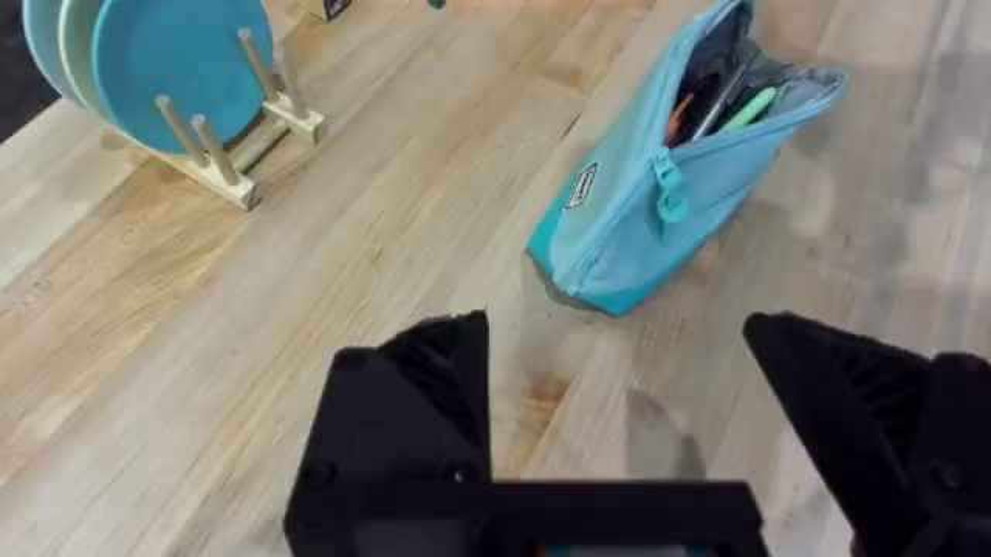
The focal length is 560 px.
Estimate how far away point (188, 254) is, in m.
0.354
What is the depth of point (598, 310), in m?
0.358
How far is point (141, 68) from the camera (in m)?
0.310
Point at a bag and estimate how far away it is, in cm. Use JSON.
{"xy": [652, 195], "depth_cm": 29.6}
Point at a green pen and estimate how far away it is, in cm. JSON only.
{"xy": [765, 101], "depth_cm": 38.1}
